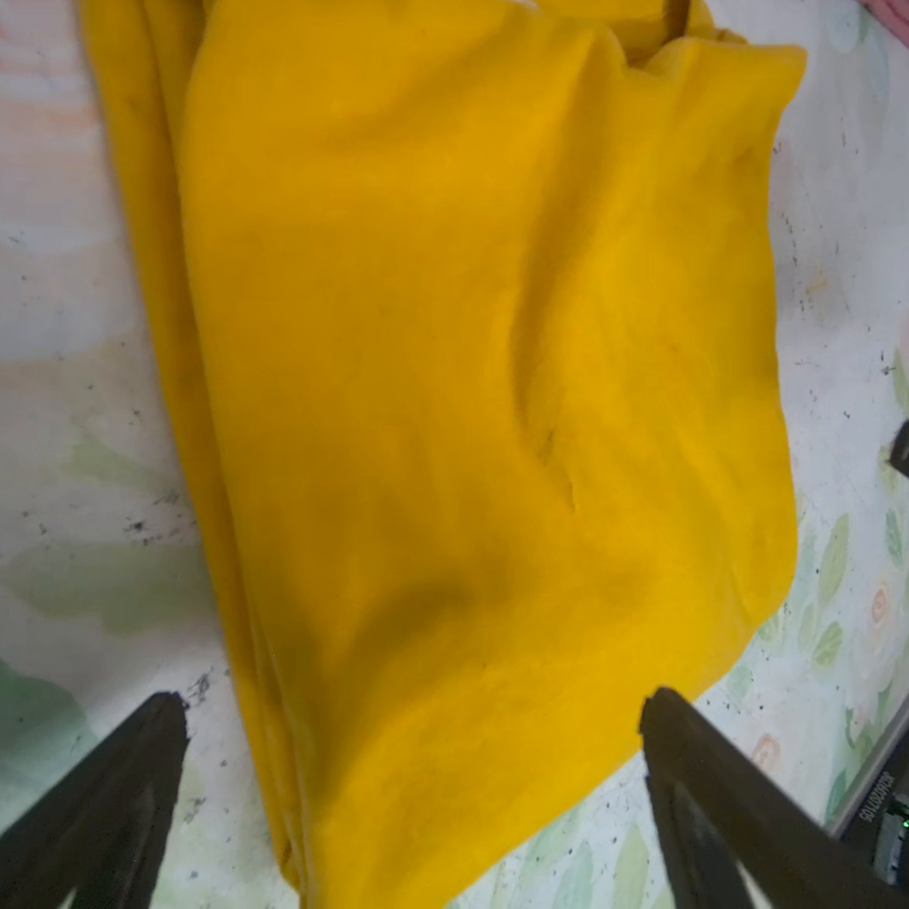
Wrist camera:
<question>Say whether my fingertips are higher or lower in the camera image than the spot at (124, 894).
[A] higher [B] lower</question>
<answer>[A] higher</answer>
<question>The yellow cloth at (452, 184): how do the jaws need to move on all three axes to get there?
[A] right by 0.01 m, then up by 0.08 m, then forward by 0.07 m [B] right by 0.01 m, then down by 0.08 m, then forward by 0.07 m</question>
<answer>[A] right by 0.01 m, then up by 0.08 m, then forward by 0.07 m</answer>
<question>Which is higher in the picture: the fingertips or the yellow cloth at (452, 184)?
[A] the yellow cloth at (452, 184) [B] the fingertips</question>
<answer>[A] the yellow cloth at (452, 184)</answer>
